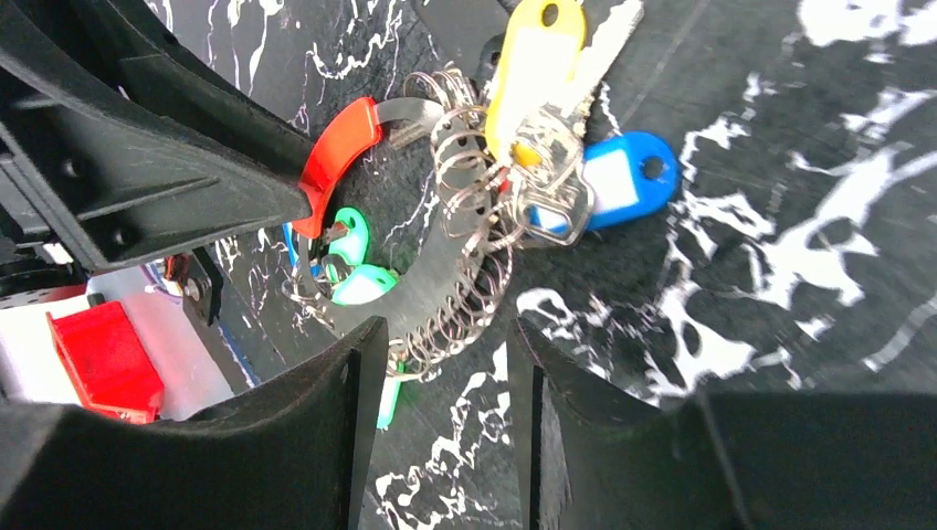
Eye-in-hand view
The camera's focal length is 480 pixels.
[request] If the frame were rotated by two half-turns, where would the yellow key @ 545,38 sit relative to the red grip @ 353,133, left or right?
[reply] Right
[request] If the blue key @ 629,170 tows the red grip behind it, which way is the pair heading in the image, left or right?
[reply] Right
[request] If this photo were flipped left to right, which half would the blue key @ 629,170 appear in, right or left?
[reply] Left
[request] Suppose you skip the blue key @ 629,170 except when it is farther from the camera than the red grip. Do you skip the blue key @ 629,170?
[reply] Yes
